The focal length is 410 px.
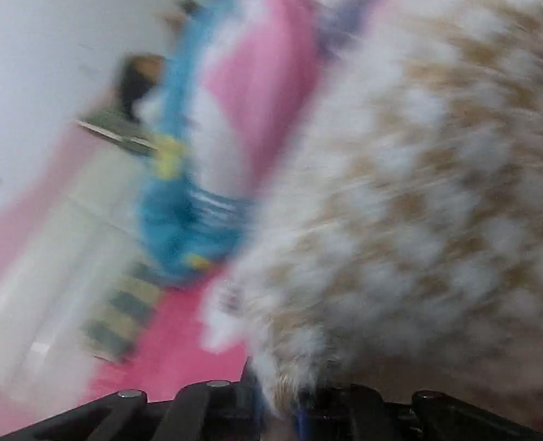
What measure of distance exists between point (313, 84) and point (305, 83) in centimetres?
1.2

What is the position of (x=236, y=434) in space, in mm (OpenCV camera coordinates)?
(-8, 49, 85)

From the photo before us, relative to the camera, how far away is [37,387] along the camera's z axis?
2.984 ft

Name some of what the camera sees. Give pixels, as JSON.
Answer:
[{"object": "sweater", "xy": [471, 166]}]

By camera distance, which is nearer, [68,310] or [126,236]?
[68,310]

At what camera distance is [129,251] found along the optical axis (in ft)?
3.933

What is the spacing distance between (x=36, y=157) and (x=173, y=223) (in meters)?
0.740

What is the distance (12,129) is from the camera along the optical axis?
1184 mm

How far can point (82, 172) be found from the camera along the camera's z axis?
4.006ft

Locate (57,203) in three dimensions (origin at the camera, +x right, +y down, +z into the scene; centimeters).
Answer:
(-66.2, -7.0, 114.5)

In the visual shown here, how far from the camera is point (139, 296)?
99.4cm

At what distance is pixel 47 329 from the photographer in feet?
3.237

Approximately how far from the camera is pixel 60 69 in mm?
1356

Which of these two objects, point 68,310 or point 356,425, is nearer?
point 356,425

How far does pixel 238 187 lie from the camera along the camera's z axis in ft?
2.163

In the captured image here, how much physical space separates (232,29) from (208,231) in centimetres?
36.5

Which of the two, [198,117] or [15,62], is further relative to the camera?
[15,62]

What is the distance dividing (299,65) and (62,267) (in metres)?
0.890
